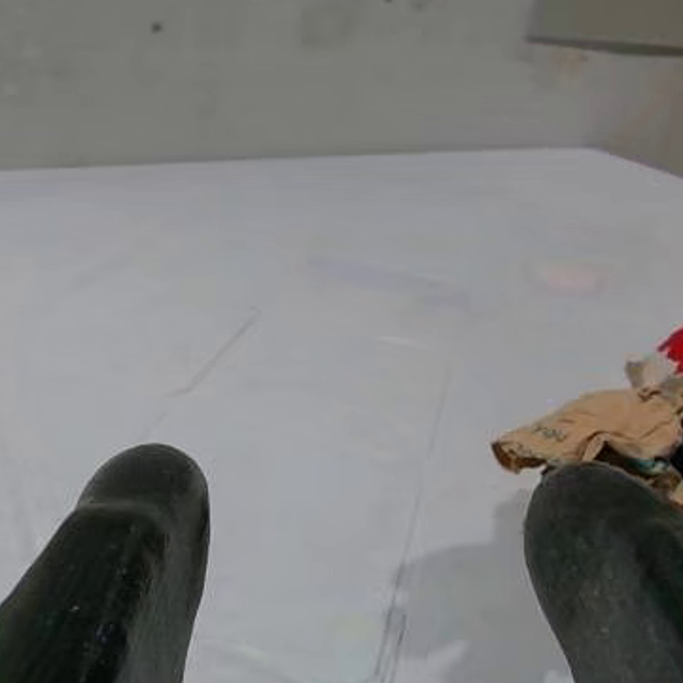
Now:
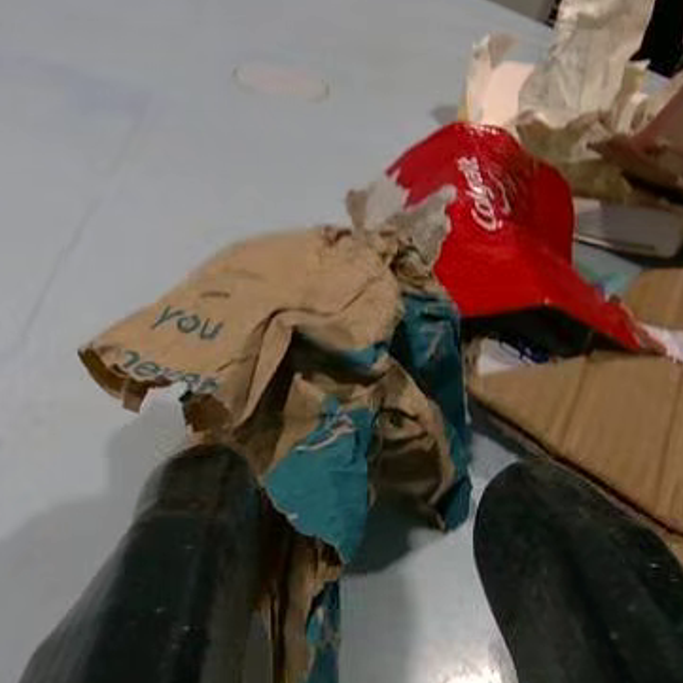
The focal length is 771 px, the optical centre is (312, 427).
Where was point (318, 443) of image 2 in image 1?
hidden
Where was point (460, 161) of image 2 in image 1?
out of view
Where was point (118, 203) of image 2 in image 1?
[464, 371]
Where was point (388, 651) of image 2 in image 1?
hidden
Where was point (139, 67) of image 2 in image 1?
[457, 275]
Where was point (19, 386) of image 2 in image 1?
[430, 480]
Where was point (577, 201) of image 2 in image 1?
out of view
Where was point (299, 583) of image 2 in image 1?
hidden
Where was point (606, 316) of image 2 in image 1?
out of view
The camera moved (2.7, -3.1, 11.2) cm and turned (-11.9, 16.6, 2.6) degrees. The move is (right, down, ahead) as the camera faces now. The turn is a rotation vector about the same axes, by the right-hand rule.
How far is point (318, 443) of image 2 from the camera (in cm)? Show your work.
Match in image 1: hidden, so can't triangulate
Depth: about 11.5 cm
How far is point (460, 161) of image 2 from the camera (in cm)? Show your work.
Match in image 1: out of view, so can't triangulate
Depth: about 24.5 cm
